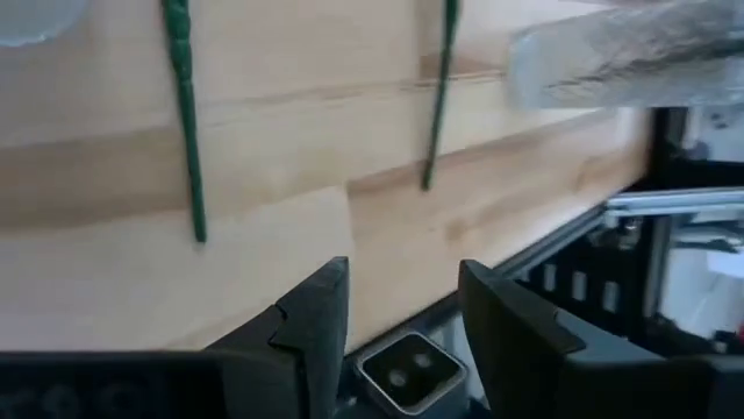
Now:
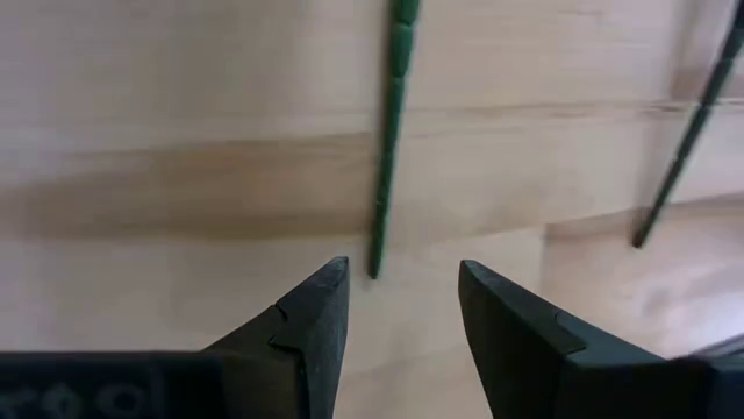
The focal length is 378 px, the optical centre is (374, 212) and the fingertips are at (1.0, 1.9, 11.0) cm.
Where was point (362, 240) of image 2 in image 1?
[184, 213]
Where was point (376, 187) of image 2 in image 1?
[187, 170]
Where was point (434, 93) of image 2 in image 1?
[224, 88]
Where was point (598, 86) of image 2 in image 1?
[359, 72]
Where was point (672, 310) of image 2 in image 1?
[469, 232]
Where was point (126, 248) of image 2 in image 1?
out of view
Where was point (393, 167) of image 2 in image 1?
[198, 151]
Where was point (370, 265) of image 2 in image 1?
[196, 233]
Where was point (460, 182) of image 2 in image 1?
[262, 156]
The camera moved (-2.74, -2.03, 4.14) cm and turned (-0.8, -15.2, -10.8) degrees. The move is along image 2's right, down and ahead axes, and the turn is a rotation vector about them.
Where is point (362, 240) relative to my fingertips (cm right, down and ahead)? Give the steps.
Same point in image 1: (184, 213)
Lens distortion: small
Corrected for the turn = (184, 213) rotated by (0.8, 15.2, 10.8) degrees = (300, 184)
Disparity in x = 300 − 362 = -62 px
Pixels from centre = 300 − 374 = -74 px
Depth = (focal length × move right − pixels from centre × move ahead) ÷ disparity = (378 × (-2.74) − (-74) × 4.14) ÷ (-62) = (-1035.72 − (-306.36)) ÷ (-62) = -729.36 ÷ (-62) = 11.8 cm
Right of the camera = (x − centre x) × depth ÷ focal length = (362 − 374) × 11.8 ÷ 378 = -0.4 cm
Down from the camera = (y − centre y) × depth ÷ focal length = (240 − 212) × 11.8 ÷ 378 = 0.9 cm
Offset = (right, down, depth) − fingertips = (-0.4, 0.9, 11.8) − (1.0, 1.9, 11.0) = (-1.4, -1.0, 0.8) cm
Is that point where the fingertips would close? maybe
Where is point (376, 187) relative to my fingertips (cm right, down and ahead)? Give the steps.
Same point in image 1: (187, 170)
Lens distortion: small
Corrected for the turn = (187, 170) rotated by (0.8, 15.2, 10.8) degrees = (309, 146)
Disparity in x = 309 − 376 = -67 px
Pixels from centre = 309 − 374 = -65 px
Depth = (focal length × move right − pixels from centre × move ahead) ÷ disparity = (378 × (-2.74) − (-65) × 4.14) ÷ (-67) = (-1035.72 − (-269.1)) ÷ (-67) = -766.62 ÷ (-67) = 11.4 cm
Right of the camera = (x − centre x) × depth ÷ focal length = (376 − 374) × 11.4 ÷ 378 = 0.1 cm
Down from the camera = (y − centre y) × depth ÷ focal length = (187 − 212) × 11.4 ÷ 378 = -0.8 cm
Offset = (right, down, depth) − fingertips = (0.1, -0.8, 11.4) − (1.0, 1.9, 11.0) = (-0.9, -2.7, 0.4) cm
Is that point where the fingertips would close? no
